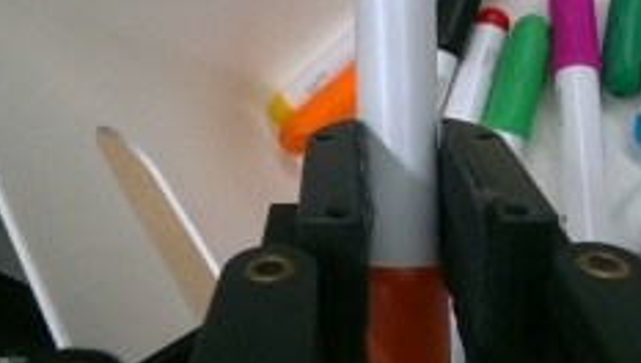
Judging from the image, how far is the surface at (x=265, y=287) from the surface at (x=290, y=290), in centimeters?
0.3 cm
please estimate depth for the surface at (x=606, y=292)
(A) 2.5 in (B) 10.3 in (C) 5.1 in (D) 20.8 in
A
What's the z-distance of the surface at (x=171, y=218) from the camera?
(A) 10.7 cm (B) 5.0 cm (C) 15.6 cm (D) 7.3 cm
C
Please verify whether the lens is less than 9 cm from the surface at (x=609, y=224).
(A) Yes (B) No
B
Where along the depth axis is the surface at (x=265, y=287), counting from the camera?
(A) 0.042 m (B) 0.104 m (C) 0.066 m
C
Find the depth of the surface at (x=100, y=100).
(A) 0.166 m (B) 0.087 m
A
